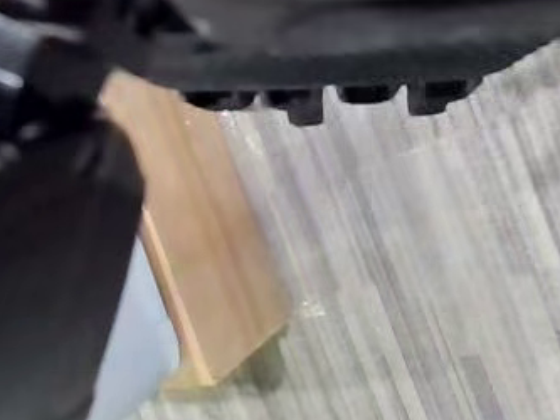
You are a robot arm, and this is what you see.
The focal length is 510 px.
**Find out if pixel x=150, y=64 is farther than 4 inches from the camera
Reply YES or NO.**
NO

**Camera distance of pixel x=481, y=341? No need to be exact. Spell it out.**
Twenty-nine inches

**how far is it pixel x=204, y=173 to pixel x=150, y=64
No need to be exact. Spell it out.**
Thirty inches

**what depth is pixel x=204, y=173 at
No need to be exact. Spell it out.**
Thirty-two inches

